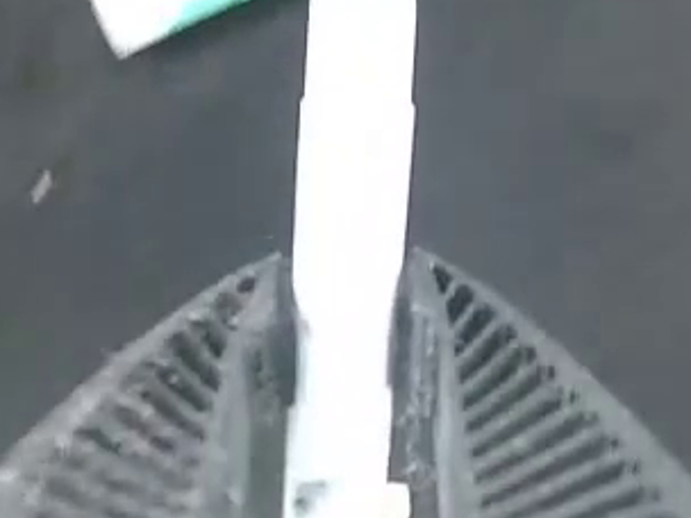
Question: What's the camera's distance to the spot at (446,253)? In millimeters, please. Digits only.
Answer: 271

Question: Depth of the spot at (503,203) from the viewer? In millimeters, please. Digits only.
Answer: 274

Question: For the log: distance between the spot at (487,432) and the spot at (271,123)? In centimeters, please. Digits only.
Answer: 17.6

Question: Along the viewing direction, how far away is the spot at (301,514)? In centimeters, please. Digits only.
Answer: 13.7

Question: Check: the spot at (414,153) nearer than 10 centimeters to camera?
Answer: no

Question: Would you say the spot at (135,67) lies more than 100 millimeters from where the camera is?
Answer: yes

